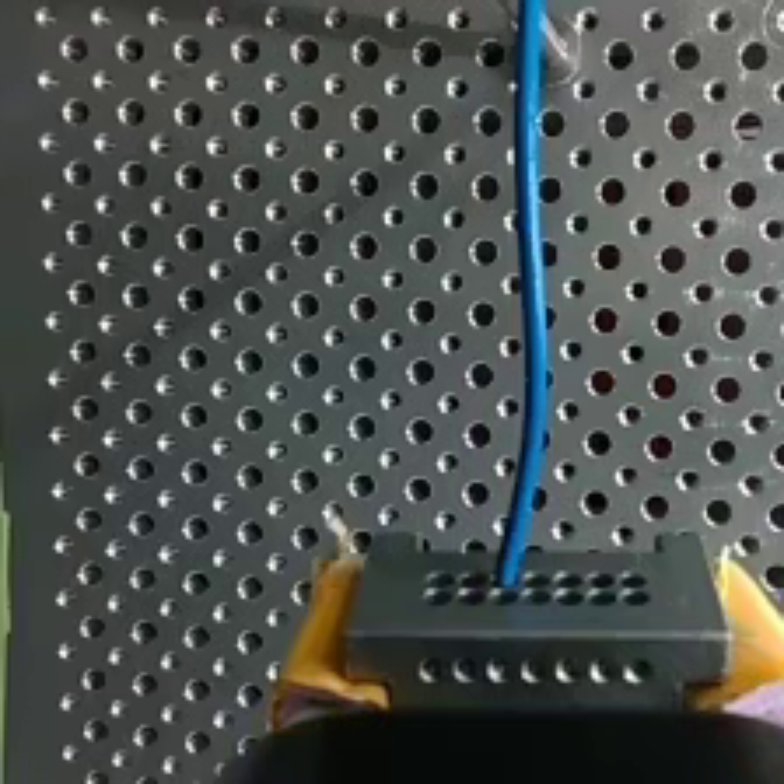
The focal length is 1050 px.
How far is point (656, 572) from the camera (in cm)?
12.0
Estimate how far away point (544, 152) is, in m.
0.33
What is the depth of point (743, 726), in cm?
8.5
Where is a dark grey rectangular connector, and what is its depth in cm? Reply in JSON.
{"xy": [596, 638], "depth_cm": 11.0}
